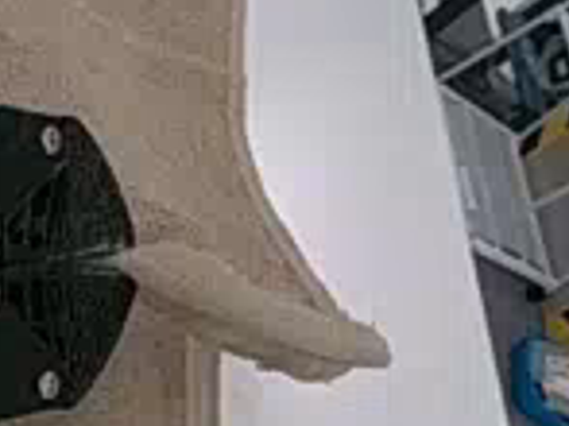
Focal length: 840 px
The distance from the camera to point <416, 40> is 0.617 m.
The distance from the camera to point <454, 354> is 0.457 m.
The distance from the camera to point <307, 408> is 0.366 m.
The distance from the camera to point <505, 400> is 2.008 m.
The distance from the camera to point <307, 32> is 0.523 m.
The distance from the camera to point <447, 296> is 0.478 m.
